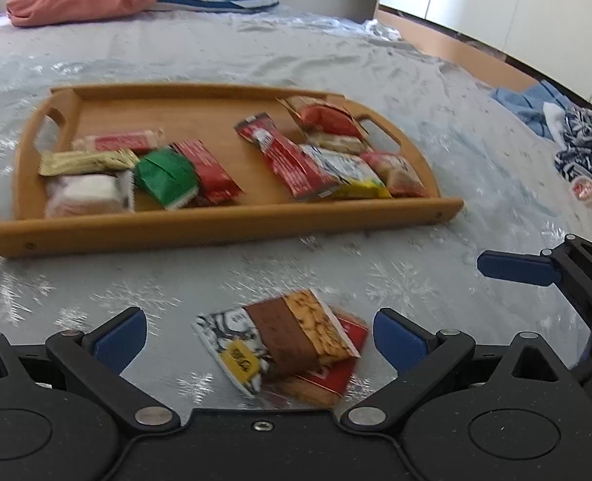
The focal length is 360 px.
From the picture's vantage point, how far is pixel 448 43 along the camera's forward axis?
1.158 m

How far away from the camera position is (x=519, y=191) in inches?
16.08

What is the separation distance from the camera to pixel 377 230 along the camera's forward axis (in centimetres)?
28.4

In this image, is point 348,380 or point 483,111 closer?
point 348,380

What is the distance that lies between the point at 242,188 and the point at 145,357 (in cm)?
15.5

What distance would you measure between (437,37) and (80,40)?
4.096 ft

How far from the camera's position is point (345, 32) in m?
1.097

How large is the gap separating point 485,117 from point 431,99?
128mm

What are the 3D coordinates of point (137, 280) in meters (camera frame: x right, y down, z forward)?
(-0.090, 0.024, 0.194)

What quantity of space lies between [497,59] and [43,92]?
1288 millimetres

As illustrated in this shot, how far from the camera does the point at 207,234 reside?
22.2 centimetres

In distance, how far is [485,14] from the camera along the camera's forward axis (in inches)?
38.25

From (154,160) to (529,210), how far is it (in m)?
0.410

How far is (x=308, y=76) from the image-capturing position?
0.578 m

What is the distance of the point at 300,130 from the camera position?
367 mm

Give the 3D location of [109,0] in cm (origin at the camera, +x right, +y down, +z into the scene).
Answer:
(-49.4, -65.1, 73.0)

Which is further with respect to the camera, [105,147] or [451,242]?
[451,242]

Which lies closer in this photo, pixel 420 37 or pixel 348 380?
pixel 348 380

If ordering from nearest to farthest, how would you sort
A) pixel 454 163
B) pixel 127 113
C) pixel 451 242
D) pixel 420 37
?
pixel 451 242 < pixel 127 113 < pixel 454 163 < pixel 420 37

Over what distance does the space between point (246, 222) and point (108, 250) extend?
89mm

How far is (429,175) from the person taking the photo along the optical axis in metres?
0.323

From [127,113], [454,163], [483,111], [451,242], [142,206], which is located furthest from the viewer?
[483,111]

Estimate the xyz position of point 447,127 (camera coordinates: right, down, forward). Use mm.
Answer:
(248, -179, 533)
